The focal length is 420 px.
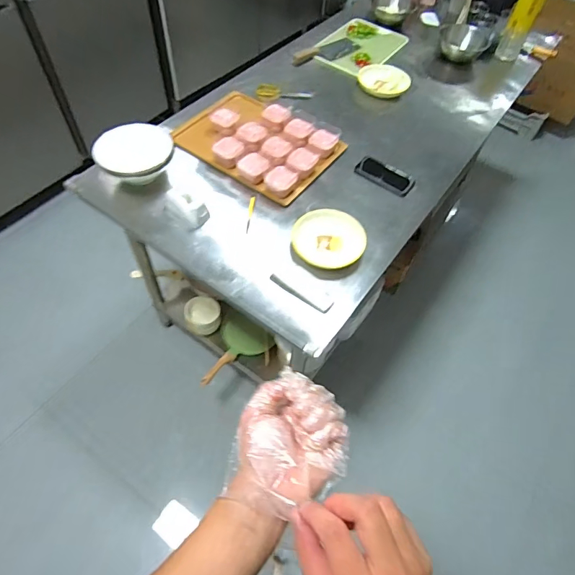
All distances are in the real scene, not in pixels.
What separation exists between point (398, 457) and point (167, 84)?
7.594 feet

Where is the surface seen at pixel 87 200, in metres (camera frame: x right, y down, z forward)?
(-0.546, -0.239, 1.143)

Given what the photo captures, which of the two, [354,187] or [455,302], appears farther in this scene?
[455,302]

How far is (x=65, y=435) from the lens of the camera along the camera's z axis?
1.57 m

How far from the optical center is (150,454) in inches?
60.89

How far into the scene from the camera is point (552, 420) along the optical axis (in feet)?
6.02

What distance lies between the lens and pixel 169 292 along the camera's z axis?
5.755 feet

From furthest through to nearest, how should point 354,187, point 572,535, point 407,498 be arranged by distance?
point 407,498 → point 572,535 → point 354,187

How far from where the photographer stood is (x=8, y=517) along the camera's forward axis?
4.710ft

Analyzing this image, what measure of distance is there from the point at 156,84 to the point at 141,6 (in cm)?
36.8

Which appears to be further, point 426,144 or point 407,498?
point 407,498

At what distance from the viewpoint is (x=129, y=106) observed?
2212 mm

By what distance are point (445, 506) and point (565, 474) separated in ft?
1.70

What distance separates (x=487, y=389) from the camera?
197.2 centimetres

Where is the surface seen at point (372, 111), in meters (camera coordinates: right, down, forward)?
(0.277, -0.573, 1.358)

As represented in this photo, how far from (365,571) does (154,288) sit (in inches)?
56.06

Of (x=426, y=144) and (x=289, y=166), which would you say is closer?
(x=289, y=166)

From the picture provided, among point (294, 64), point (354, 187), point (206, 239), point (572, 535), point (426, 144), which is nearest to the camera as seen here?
point (206, 239)

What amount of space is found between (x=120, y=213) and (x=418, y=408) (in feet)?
5.37

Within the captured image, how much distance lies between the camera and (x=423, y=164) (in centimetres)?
122.3

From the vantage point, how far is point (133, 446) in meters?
1.56

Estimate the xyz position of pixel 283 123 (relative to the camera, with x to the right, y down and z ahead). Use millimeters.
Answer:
(-13, -484, 1229)

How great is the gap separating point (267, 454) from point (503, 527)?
1.90 metres
